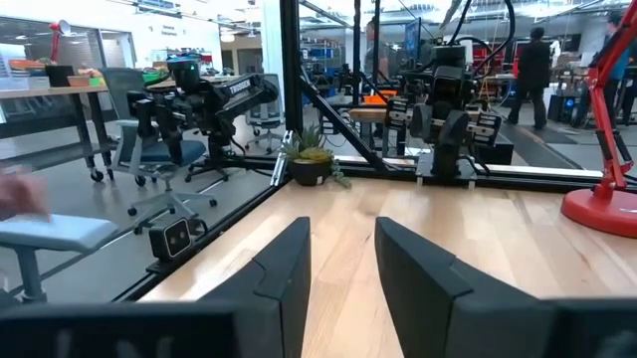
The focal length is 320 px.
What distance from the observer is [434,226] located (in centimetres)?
55.0

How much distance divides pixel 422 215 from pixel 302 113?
0.405m

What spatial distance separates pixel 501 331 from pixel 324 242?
46.9 cm

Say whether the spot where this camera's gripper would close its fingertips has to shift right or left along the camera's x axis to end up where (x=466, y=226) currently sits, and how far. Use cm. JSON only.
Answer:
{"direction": "right", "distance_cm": 24.2}

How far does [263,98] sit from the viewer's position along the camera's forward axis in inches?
43.40

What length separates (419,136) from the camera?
1.815ft

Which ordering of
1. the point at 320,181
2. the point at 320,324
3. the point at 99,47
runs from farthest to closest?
1. the point at 99,47
2. the point at 320,181
3. the point at 320,324

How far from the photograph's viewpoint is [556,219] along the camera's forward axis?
56.5cm

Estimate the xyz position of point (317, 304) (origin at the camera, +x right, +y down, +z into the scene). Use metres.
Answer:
(-0.001, 0.142, 0.367)

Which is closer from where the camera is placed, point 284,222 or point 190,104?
point 284,222

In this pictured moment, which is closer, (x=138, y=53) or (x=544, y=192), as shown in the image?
(x=544, y=192)

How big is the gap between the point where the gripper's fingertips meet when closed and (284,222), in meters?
0.479

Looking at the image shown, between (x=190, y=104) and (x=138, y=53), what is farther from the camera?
(x=138, y=53)

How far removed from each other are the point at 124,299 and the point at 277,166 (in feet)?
1.493

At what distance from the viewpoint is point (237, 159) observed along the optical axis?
0.923 metres

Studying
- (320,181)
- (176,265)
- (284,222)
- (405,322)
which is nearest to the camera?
(405,322)

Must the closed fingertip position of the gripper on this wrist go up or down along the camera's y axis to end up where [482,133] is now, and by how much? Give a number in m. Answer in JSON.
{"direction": "up", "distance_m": 0.096}

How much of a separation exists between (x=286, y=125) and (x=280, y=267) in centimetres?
78.6

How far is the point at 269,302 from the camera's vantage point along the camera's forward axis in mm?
54

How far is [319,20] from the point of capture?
4211 millimetres

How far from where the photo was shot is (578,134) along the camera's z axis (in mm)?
4240

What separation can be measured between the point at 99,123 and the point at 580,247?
3.387m

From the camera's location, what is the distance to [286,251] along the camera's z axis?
76mm

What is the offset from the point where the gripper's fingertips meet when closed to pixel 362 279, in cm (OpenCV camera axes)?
(4.7, 10.9, 30.2)

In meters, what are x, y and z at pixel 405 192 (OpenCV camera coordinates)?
(0.194, 0.027, 0.714)

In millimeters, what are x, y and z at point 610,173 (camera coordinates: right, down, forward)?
(501, -11, 546)

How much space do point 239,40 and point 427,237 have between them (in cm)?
512.0
